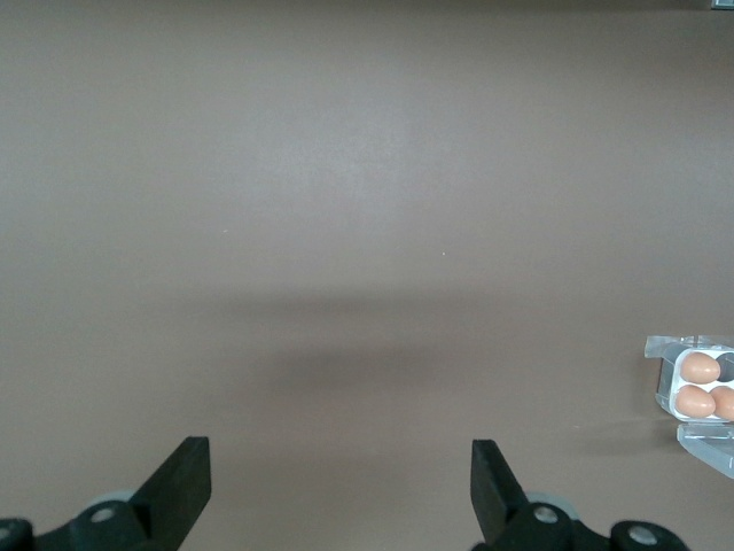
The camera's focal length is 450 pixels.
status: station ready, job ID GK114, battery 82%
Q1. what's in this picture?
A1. Two black gripper fingers over a plain grey-brown surface, with an open clear carton holding brown eggs at the right edge.

Q2. What's the distance from my viewpoint to the point at <91, 445>? (Unit: centimeters) A rough figure will do. Number only.
A2. 58

Q3. Report the depth value at the box at pixel <699, 385>. (Unit: centimeters) A rough figure will do. Number only.
A3. 58

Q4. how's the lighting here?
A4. Fairly dim, with soft glare on the surface

Q5. how far between the point at <556, 194> and the box at pixel <699, 385>
(Unit: centimeters) A rough figure will do. Number only.
A5. 32

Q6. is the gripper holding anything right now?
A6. No, nothing between the fingers

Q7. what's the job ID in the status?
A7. The job ID is GK114.

Q8. Not the pixel distance, the real one: how far is the point at <91, 445> from the point at <574, 398>? (Unit: centimeters) A rough figure will do. Number only.
A8. 65

